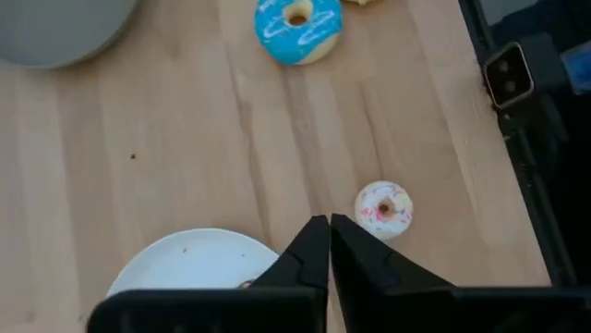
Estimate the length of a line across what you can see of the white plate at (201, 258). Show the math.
True size ≈ 13.3 cm
Opposite edges: (127, 263), (276, 254)
Size in pixels = √((276 - 127)² + (263 - 254)²) = 149 px
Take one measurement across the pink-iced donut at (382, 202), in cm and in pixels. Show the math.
True size ≈ 4.7 cm
Opposite edges: (363, 188), (404, 229)
Size in pixels = √((404 - 363)² + (229 - 188)²) = 58 px
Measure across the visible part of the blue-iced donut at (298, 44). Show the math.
True size ≈ 7.7 cm
Opposite edges: (256, 32), (340, 32)
Size in pixels = 340 - 256 = 84 px
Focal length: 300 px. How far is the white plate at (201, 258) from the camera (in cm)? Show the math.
Distance = focal length · true size / size in pixels = 300 · 13.3 / 149 = 26.8 cm
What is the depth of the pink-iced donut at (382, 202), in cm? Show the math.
Distance = focal length · true size / size in pixels = 300 · 4.7 / 58 = 24.3 cm
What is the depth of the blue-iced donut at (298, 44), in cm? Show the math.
Distance = focal length · true size / size in pixels = 300 · 7.7 / 84 = 27.5 cm
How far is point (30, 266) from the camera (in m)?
0.292
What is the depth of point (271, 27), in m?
0.271
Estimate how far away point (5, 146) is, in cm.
31.2
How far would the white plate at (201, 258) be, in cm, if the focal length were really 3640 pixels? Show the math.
Distance = focal length · true size / size in pixels = 3640 · 13.3 / 149 = 324.9 cm
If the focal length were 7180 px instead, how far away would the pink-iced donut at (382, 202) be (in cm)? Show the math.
Distance = focal length · true size / size in pixels = 7180 · 4.7 / 58 = 581.8 cm
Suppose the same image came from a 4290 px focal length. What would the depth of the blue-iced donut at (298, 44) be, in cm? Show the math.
Distance = focal length · true size / size in pixels = 4290 · 7.7 / 84 = 393.2 cm
